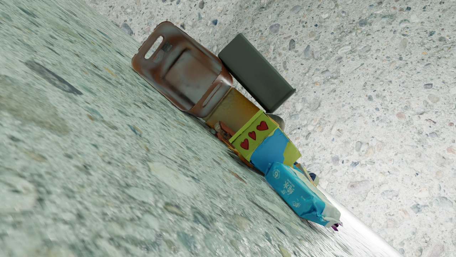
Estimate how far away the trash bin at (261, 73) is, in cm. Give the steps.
Edge pixels: (226, 45), (282, 103)
True span across the view ≈ 24.1 cm
Span in pixels = sqrt((282 - 226)^2 + (103 - 45)^2) = 81 px
Focal length ≈ 330 px
Distance = focal length * true span / span in pixels = 330 * 24.1 / 81 = 98.2 cm
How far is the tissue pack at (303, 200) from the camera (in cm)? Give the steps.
Edge pixels: (272, 163), (336, 230)
True span across the view ≈ 22.9 cm
Span in pixels = sqrt((336 - 272)^2 + (230 - 163)^2) = 93 px
Distance = focal length * true span / span in pixels = 330 * 22.9 / 93 = 81.3 cm
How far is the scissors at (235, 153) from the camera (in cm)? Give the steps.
Edge pixels: (221, 138), (252, 167)
True span across the view ≈ 11.8 cm
Span in pixels = sqrt((252 - 221)^2 + (167 - 138)^2) = 42 px
Distance = focal length * true span / span in pixels = 330 * 11.8 / 42 = 92.7 cm
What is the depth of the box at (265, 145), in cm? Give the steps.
Edge pixels: (248, 121), (291, 166)
True span across the view ≈ 17.0 cm
Span in pixels = sqrt((291 - 248)^2 + (166 - 121)^2) = 62 px
Distance = focal length * true span / span in pixels = 330 * 17.0 / 62 = 90.5 cm
